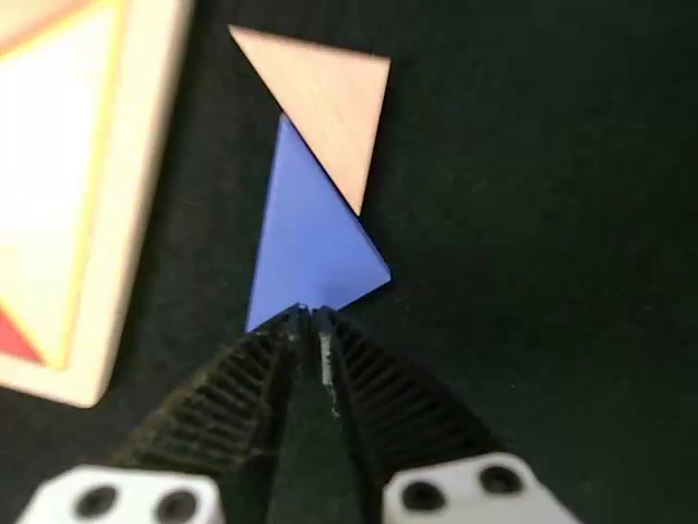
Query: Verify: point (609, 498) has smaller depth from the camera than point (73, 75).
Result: No.
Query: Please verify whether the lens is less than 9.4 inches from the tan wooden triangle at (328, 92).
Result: Yes.
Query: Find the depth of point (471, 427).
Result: 3.5 inches.
